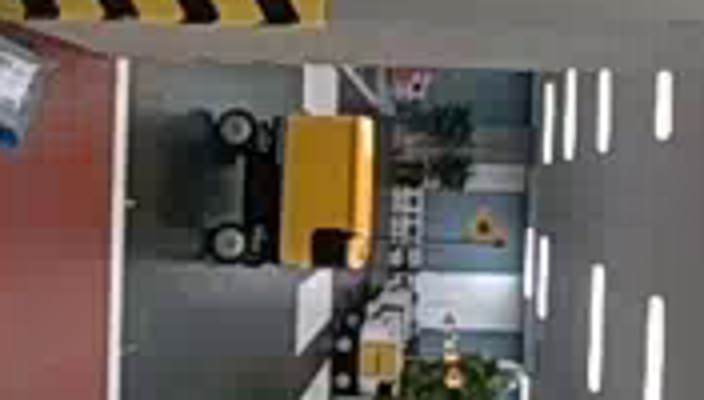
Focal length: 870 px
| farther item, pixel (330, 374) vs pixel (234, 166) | pixel (330, 374) |
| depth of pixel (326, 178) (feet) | 13.4 |
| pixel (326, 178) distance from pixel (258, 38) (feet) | 5.7 |
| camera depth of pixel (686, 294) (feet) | 18.3 |
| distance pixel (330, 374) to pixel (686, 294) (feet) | 13.2 |
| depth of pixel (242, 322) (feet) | 16.1 |
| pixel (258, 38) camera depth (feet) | 7.8 |
